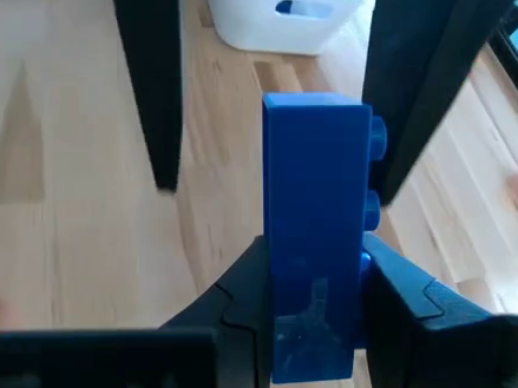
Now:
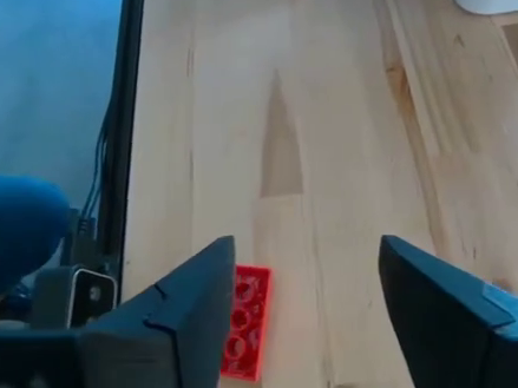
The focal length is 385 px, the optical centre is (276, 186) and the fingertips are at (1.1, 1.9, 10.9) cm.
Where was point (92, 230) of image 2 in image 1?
out of view
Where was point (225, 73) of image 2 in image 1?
out of view
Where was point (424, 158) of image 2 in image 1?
[181, 168]
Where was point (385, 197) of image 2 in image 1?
[138, 205]
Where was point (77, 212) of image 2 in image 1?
out of view
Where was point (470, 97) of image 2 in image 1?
[224, 116]
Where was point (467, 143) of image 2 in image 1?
[220, 156]
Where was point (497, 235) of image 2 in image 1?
[241, 238]
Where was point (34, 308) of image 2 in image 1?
out of view
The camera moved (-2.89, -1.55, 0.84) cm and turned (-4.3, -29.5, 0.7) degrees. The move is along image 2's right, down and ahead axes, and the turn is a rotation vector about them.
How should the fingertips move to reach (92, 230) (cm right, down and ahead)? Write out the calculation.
In image 1: out of view, so can't triangulate
Estimated depth ≈ 25.6 cm
Right of the camera = (x − centre x) × depth ÷ focal length = (92 − 276) × 25.6 ÷ 385 = -12.2 cm
Down from the camera = (y − centre y) × depth ÷ focal length = (230 − 186) × 25.6 ÷ 385 = 2.9 cm
Offset = (right, down, depth) − fingertips = (-12.2, 2.9, 25.6) − (1.1, 1.9, 10.9) = (-13.3, 1.0, 14.7) cm
Between the fingers? no
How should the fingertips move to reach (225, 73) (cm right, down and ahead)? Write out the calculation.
In image 1: out of view, so can't triangulate
Estimated depth ≈ 32.9 cm
Right of the camera = (x − centre x) × depth ÷ focal length = (225 − 276) × 32.9 ÷ 385 = -4.4 cm
Down from the camera = (y − centre y) × depth ÷ focal length = (73 − 186) × 32.9 ÷ 385 = -9.7 cm
Offset = (right, down, depth) − fingertips = (-4.4, -9.7, 32.9) − (1.1, 1.9, 10.9) = (-5.5, -11.6, 22.0) cm
Between the fingers? no
